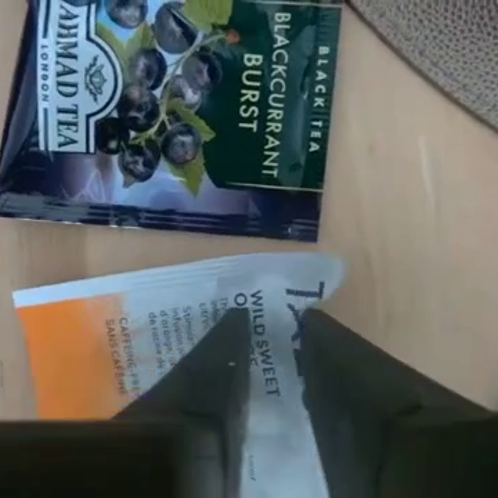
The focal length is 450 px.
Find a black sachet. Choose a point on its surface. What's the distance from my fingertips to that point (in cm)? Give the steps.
Where the fingertips would meet: at (279, 328), depth ≈ 10.9 cm
Black sachet: at (170, 103), depth ≈ 10.0 cm
Forward = object depth - fingertip depth = 10.0 - 10.9 = -0.9 cm
Right of the fingertips ≈ -2.5 cm
Down from the fingertips ≈ -5.2 cm
Distance = sqrt(forward^2 + right^2 + down^2) = sqrt((-0.9)^2 + (-2.5)^2 + (-5.2)^2) = 5.8 cm
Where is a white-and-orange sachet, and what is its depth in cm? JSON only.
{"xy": [143, 352], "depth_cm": 11.2}
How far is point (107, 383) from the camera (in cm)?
11.2
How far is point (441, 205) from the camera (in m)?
0.106
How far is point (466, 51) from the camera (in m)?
0.101
